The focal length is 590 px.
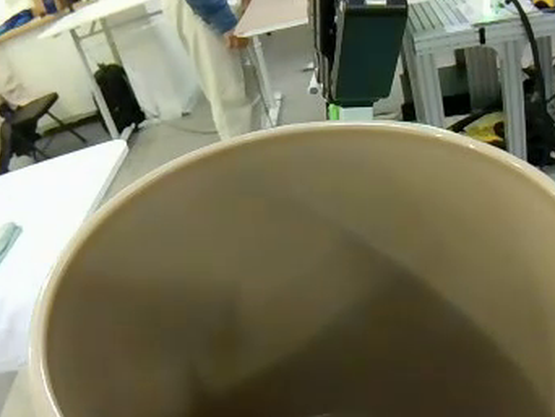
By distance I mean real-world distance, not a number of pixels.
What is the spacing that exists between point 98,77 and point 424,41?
96.07 inches

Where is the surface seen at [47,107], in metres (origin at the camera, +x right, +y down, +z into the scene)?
(-1.421, -0.637, 3.455)

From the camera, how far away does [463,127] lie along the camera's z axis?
2029mm

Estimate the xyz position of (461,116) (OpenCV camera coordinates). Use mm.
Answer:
(721, -374, 2245)

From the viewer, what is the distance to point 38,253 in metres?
0.89

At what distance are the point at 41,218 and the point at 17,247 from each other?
3.13 inches

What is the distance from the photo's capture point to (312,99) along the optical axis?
10.732ft

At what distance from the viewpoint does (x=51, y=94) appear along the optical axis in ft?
11.54

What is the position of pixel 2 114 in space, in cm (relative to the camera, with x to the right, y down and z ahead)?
(-169.1, -60.0, 335.6)

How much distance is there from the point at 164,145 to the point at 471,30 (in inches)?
80.05

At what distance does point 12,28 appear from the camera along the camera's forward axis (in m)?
3.65

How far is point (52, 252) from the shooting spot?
2.907 ft

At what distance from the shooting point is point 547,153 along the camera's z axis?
200.3 cm

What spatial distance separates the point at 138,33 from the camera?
3415mm

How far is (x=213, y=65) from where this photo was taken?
7.448 feet
